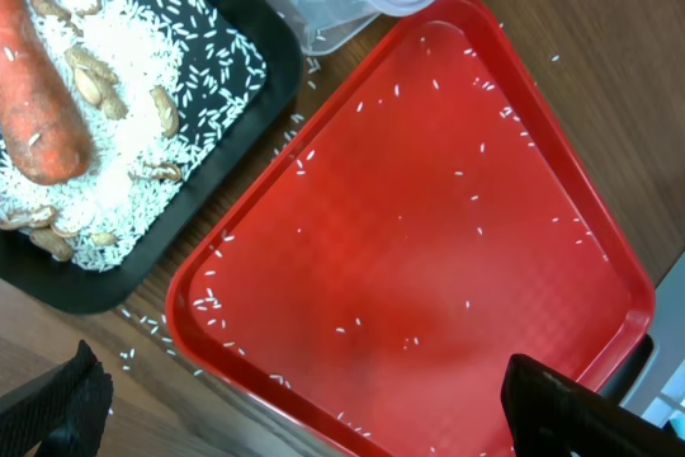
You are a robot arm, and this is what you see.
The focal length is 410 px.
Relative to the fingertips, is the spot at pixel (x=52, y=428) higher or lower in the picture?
lower

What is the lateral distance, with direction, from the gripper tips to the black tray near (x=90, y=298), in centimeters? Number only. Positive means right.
-11.7

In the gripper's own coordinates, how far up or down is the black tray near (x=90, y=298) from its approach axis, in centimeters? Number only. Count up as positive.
-6.0

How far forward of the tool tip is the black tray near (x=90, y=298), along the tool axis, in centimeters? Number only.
11.2

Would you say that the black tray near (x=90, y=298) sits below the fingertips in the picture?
no

